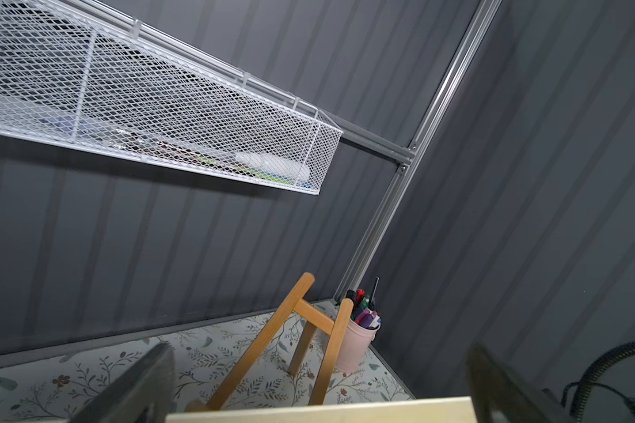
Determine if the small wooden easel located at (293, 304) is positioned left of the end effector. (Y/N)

Y.

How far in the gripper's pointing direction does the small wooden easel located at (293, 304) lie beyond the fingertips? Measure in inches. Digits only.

10.0

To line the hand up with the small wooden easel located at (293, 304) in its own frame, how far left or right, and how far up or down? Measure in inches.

left: 1.4, then down: 9.8

